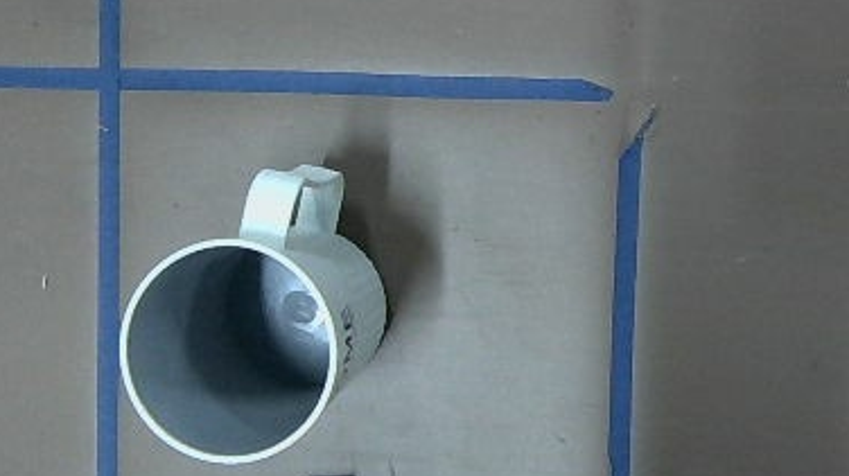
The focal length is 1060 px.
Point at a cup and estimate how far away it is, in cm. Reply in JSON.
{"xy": [251, 328], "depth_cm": 47.4}
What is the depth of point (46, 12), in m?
0.469
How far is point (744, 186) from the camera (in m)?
0.462
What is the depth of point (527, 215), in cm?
46.7
